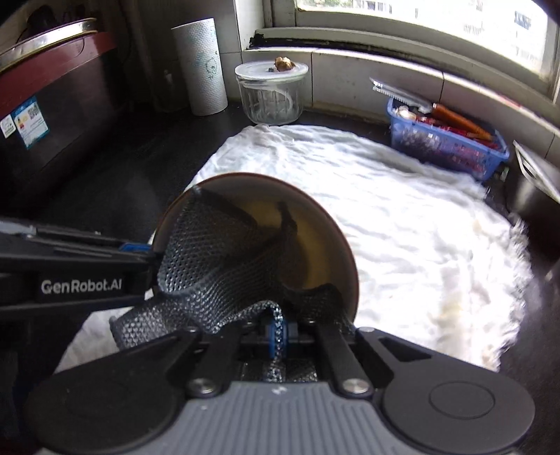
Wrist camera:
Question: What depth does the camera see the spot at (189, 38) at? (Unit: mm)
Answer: 291

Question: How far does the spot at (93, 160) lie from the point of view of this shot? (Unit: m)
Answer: 0.357

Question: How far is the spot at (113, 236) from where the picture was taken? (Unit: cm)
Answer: 23.9

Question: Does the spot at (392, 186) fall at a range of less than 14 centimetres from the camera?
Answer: no

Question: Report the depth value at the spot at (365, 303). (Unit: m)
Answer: 0.175

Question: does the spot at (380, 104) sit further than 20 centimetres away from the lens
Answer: yes

